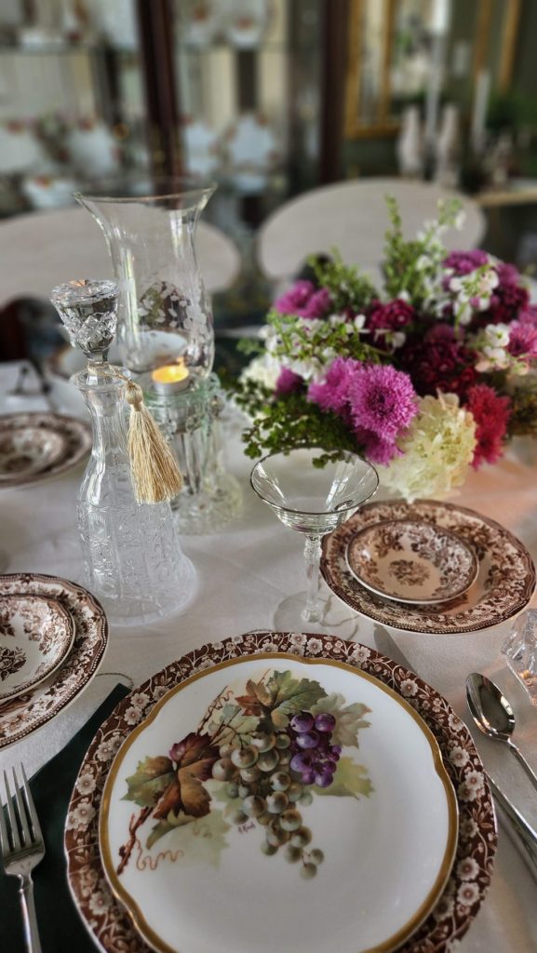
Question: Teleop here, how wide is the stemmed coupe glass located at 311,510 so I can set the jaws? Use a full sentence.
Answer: Side to side, the width of the stemmed coupe glass located at 311,510 is about 8.2 centimetres.

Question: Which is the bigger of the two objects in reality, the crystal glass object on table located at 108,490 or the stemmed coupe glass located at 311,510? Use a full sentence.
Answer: Comparing the crystal glass object on table located at 108,490 with the stemmed coupe glass located at 311,510 by longest dimension, the larger is the crystal glass object on table.

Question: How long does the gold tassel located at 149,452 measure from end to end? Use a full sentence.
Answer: The object referred to as the gold tassel located at 149,452 is roughly 10.3 centimetres long.

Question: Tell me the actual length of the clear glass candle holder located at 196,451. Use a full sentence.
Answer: The estimated length of the clear glass candle holder located at 196,451 is 14.2 centimetres.

